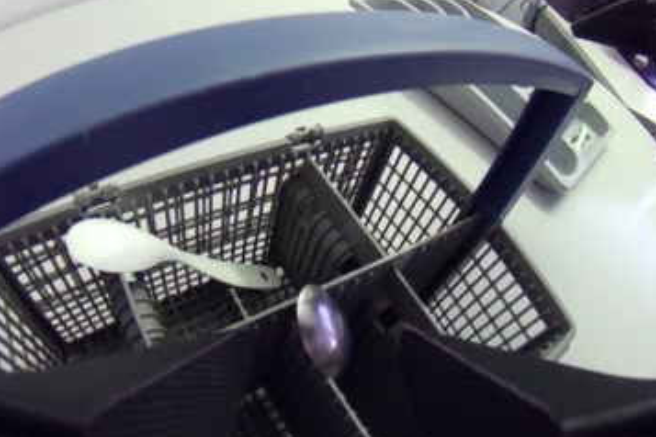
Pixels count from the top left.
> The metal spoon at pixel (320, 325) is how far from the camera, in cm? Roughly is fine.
13 centimetres
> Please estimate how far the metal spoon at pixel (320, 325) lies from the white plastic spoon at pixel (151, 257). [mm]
78 millimetres
